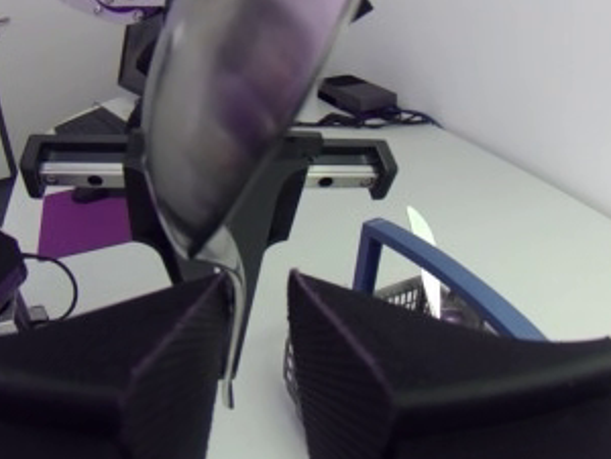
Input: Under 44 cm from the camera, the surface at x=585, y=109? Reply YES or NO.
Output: NO.
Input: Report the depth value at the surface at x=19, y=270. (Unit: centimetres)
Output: Maybe 40.3 cm.
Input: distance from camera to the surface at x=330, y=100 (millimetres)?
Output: Close to 1244 mm.
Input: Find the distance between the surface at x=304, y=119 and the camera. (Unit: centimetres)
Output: Close to 116.5 cm.
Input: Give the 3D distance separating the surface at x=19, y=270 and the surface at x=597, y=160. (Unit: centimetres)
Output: Close to 88.6 cm.
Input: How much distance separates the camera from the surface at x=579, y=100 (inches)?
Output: 28.0 in from the camera.
